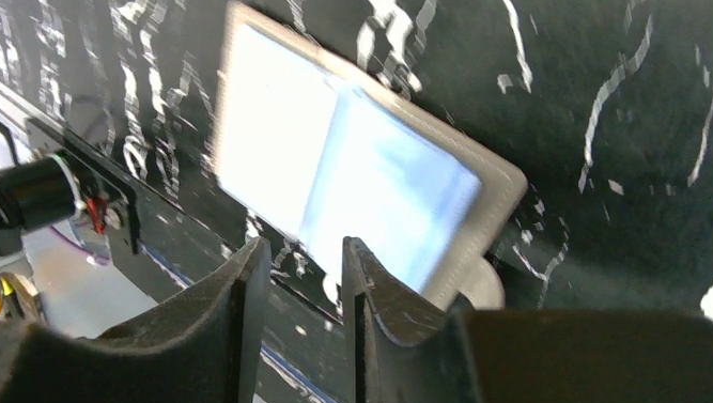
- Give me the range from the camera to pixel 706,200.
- 14.1 cm
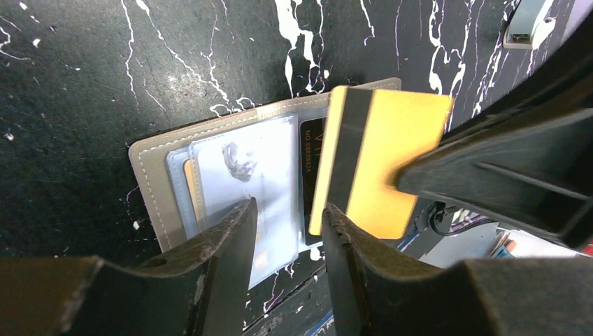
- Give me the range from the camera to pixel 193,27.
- 11.3 cm
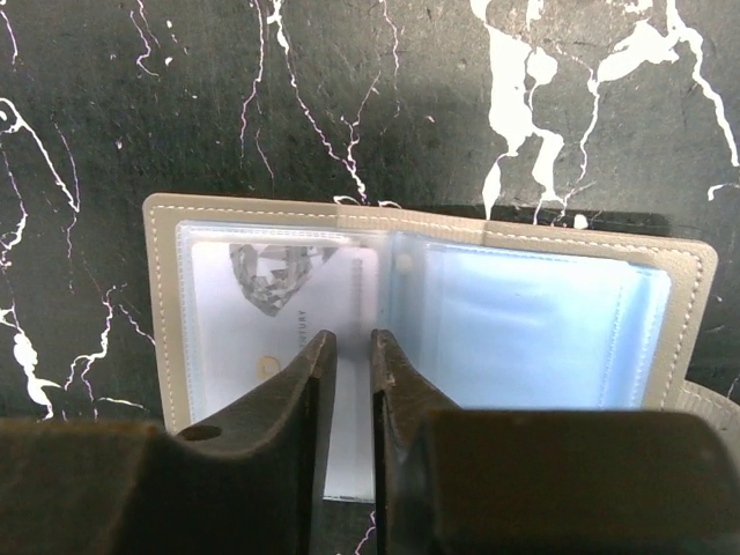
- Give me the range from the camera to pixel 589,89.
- 13.0 cm
